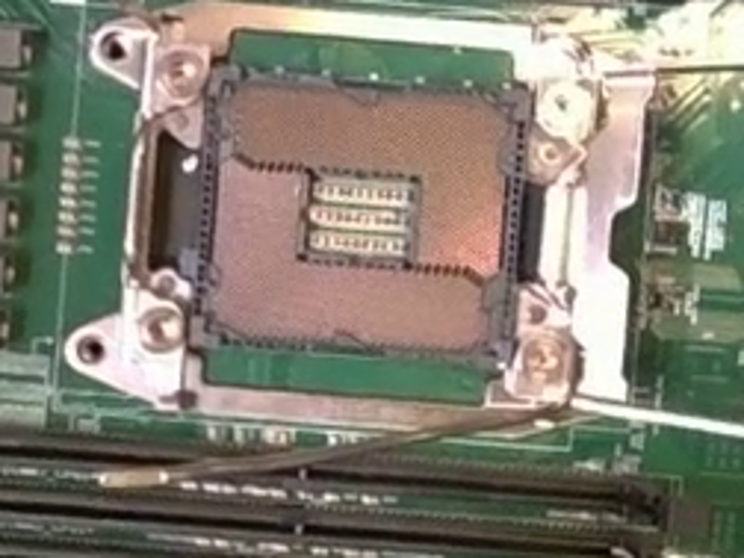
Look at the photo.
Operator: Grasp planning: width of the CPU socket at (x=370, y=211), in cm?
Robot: 8.6 cm
